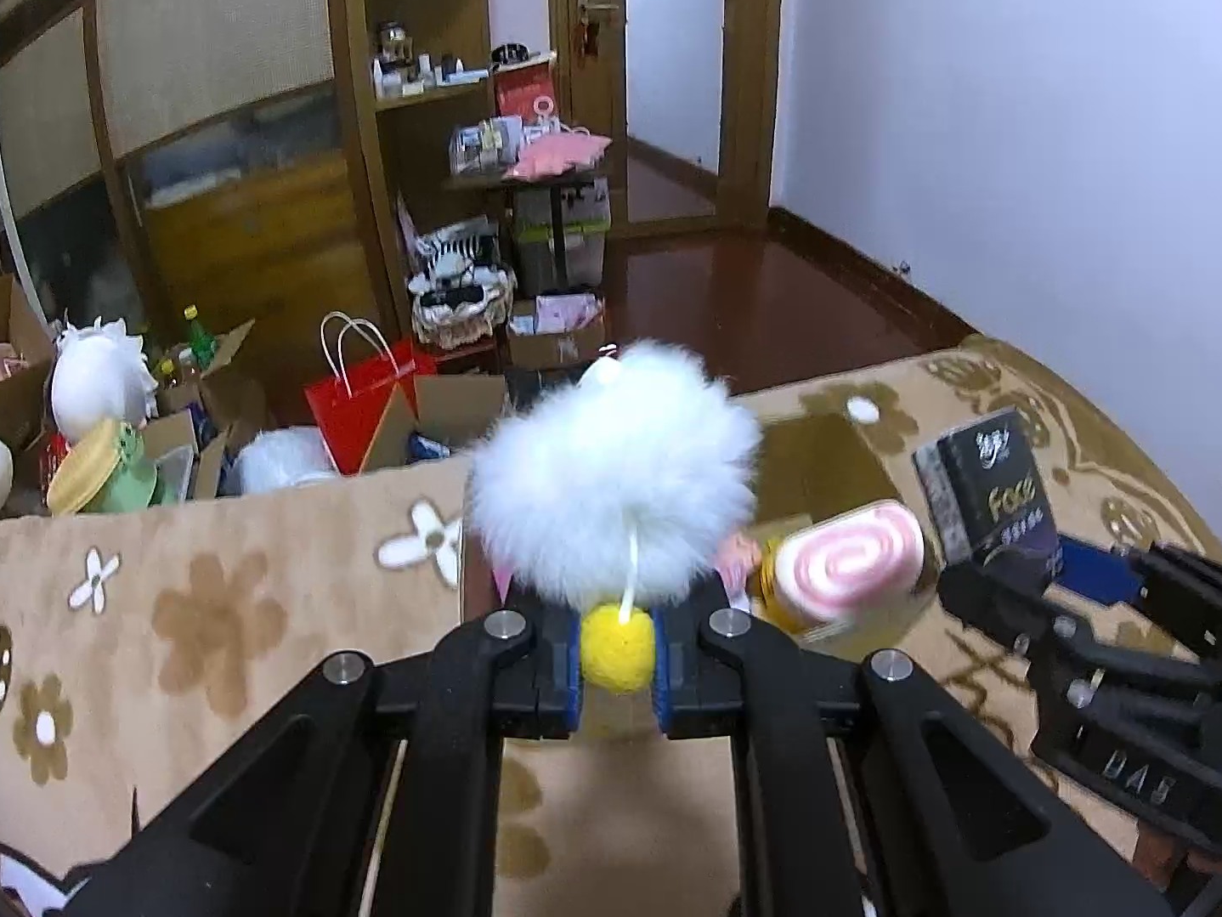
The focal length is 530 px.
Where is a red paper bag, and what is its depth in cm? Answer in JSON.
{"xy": [350, 398], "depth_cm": 77.8}
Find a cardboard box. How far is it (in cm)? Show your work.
Pixel: (459, 405)
Edges: (417, 377), (437, 440)
Size in the image = sqrt((437 - 417)^2 + (440 - 377)^2) = 66 px
Real size: about 11.5 cm
Depth = focal length * real size / size in the image = 530 * 11.5 / 66 = 92.3 cm
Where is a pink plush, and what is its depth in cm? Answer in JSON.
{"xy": [558, 152], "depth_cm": 104.5}
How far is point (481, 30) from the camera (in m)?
1.135
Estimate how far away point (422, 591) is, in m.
0.346
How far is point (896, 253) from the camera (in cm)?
156.6
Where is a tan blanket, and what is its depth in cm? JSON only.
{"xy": [326, 563], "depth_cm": 35.7}
